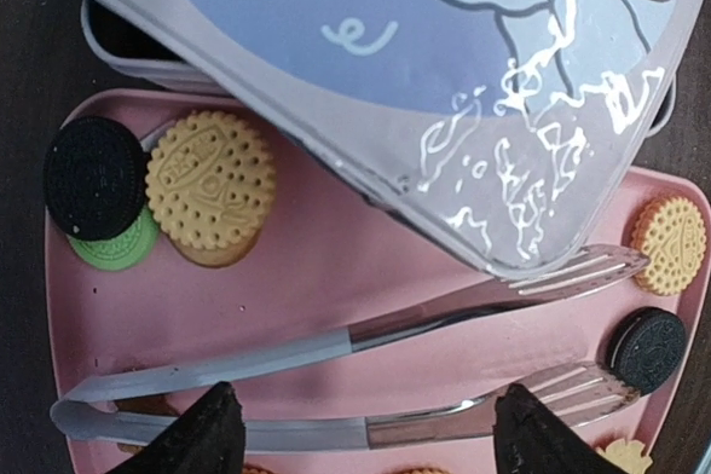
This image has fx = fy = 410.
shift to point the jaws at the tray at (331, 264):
left 1.4 cm, up 0.2 cm
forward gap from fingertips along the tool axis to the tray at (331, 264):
6.4 cm
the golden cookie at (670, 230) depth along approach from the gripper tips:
6.8 cm
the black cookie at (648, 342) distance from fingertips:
14.4 cm
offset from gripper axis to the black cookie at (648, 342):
right 13.1 cm, down 3.7 cm
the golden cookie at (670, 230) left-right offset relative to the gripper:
right 13.6 cm
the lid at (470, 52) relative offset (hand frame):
right 2.2 cm, up 8.1 cm, forward 2.6 cm
